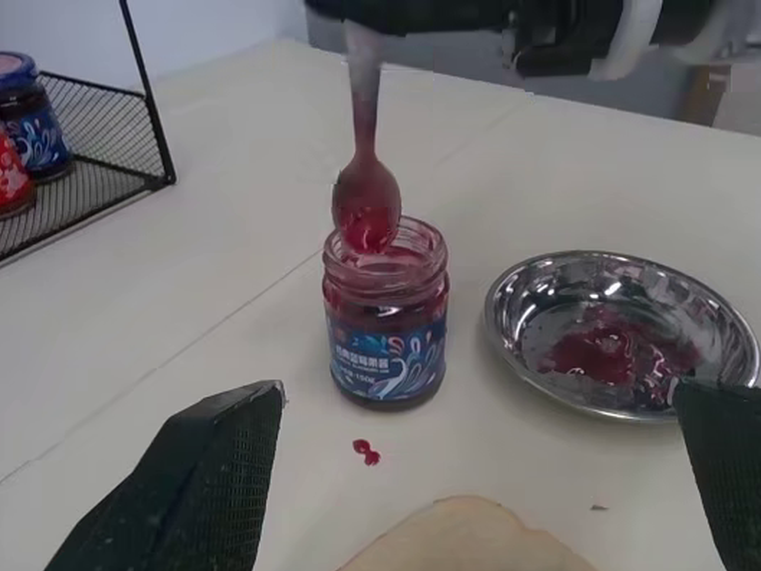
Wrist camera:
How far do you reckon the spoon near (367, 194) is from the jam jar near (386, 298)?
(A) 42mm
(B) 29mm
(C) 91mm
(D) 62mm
(A) 42mm
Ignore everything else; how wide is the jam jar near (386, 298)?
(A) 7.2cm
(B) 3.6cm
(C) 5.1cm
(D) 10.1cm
(C) 5.1cm
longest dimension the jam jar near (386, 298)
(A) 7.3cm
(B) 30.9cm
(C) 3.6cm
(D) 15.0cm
(A) 7.3cm
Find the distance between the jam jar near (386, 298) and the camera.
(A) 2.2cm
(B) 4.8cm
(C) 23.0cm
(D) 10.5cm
(C) 23.0cm
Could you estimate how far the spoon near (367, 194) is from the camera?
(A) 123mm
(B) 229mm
(B) 229mm
